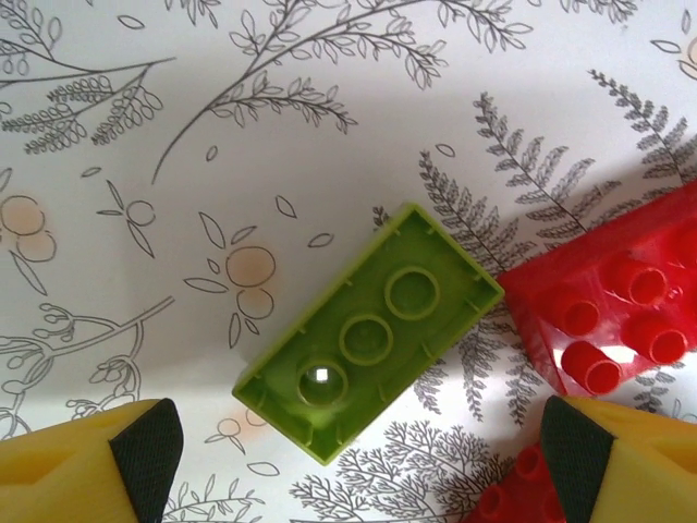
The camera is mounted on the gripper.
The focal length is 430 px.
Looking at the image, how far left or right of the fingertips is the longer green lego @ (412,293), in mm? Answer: Right 13 millimetres.
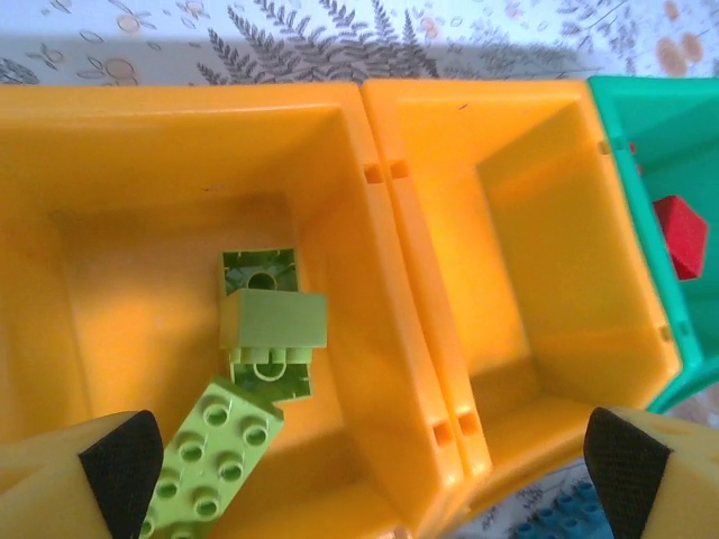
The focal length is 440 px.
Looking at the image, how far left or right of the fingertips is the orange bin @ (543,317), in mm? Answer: Right 102 millimetres.
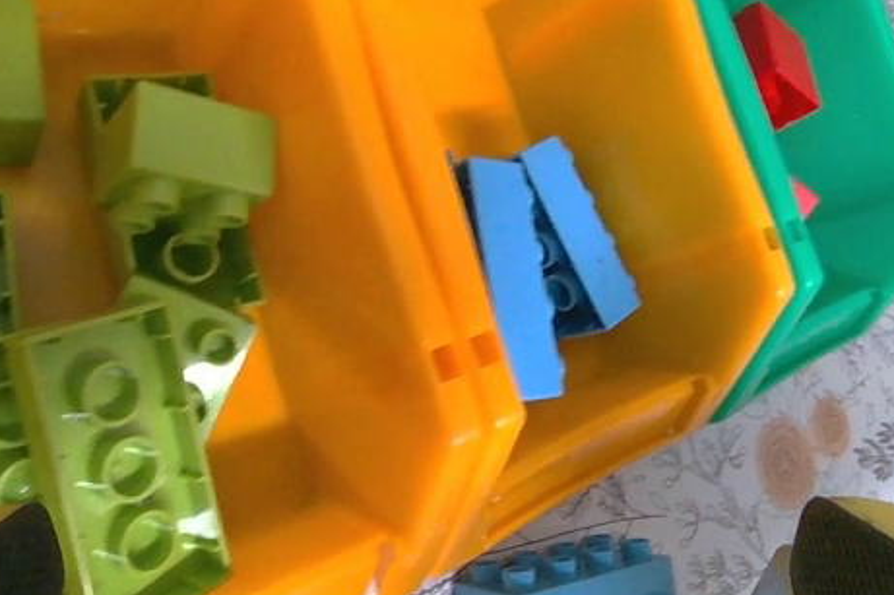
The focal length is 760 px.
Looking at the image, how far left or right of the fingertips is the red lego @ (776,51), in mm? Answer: Right 136 millimetres.
